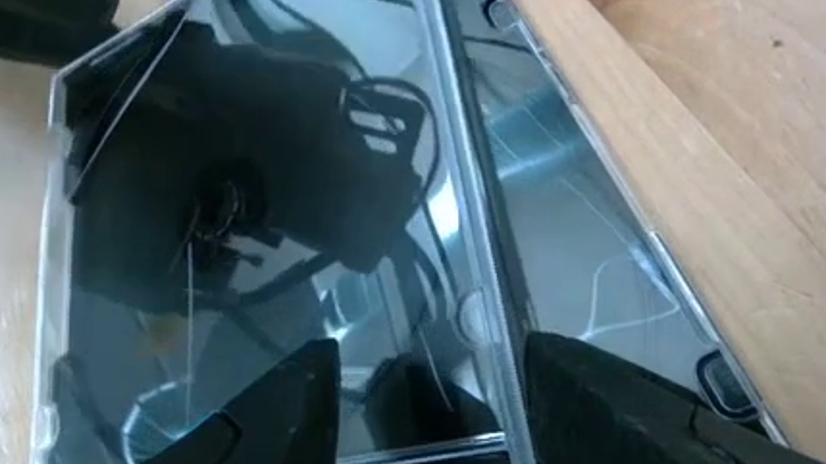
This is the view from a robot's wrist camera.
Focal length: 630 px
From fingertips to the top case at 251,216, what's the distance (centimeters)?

around 7.8 centimeters

